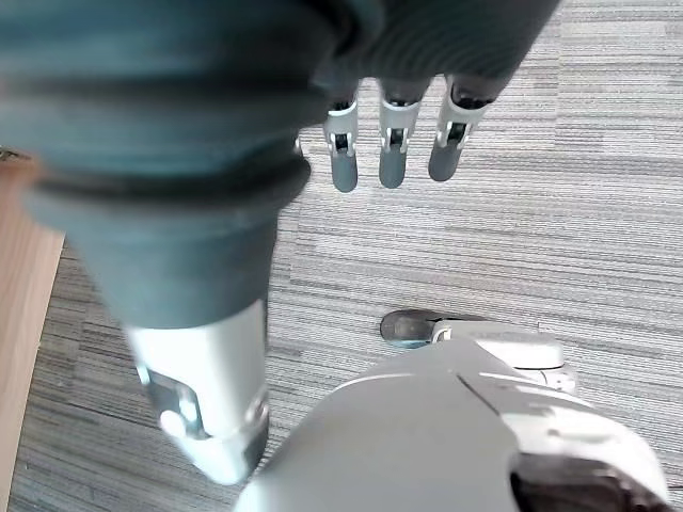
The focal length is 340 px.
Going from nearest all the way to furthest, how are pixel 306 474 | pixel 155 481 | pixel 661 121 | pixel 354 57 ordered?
pixel 354 57 < pixel 306 474 < pixel 661 121 < pixel 155 481

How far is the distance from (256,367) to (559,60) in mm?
787

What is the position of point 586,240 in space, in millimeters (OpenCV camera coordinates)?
(420, -51, 544)

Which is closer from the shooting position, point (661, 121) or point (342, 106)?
point (342, 106)

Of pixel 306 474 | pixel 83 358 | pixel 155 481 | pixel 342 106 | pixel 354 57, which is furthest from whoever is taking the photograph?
pixel 83 358

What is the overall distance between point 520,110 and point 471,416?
0.67m

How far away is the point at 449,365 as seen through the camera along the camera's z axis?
0.511 feet

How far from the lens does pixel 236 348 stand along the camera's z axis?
0.07 m

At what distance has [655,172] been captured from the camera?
1.745 ft

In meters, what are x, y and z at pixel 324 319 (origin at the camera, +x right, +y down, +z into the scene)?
(-0.001, 0.087, 0.618)

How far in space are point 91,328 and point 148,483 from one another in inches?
13.43

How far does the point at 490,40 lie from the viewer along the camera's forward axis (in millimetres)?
74

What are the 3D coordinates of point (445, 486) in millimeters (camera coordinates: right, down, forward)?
(28, 51, 80)

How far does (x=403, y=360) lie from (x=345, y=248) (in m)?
0.47

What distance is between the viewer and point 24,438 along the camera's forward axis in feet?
2.40

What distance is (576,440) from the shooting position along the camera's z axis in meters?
0.09

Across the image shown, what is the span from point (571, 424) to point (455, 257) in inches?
20.29

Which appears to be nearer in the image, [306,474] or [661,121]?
[306,474]

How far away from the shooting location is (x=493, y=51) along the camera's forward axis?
78 millimetres

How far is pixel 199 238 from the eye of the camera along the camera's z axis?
5.6cm

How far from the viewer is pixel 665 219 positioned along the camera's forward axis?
20.39 inches

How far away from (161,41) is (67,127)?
1.8 centimetres

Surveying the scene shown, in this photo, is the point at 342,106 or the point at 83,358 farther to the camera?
the point at 83,358
